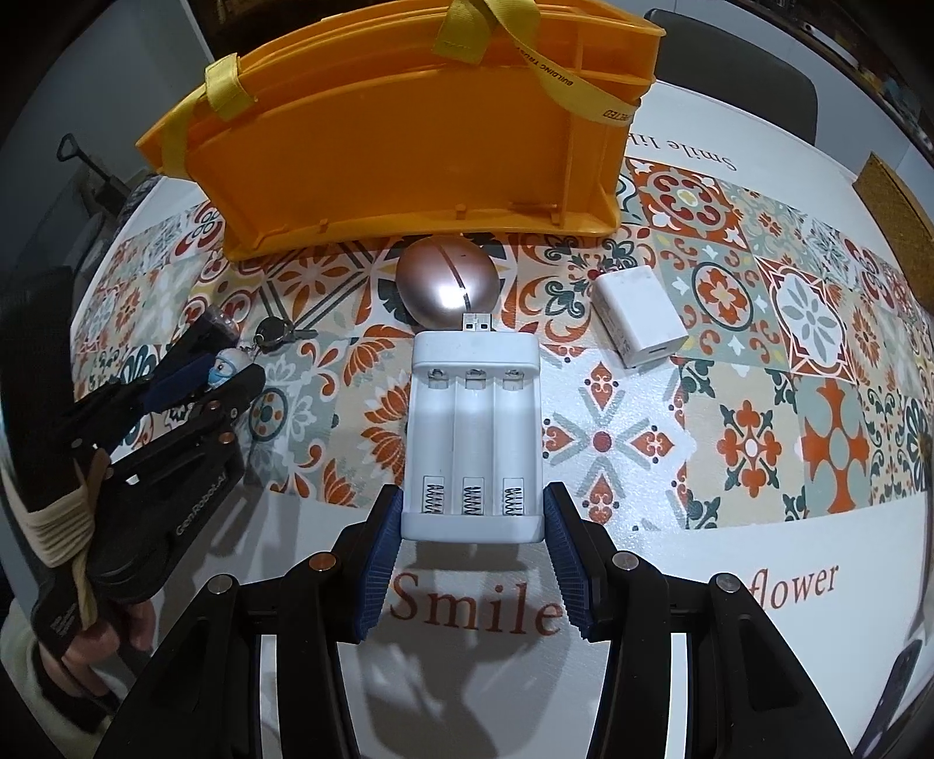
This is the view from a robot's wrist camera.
To swap the places of the white USB battery charger seen at <471, 486> and the white power adapter seen at <630, 301>, which way in the image must the white power adapter seen at <630, 301> move, left or right? Format: JSON
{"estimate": "left"}
If a spotlight crossed the photo starting at the right edge, would it light the white power adapter seen at <630, 301> before or after lighting the centre? Format: JSON
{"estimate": "before"}
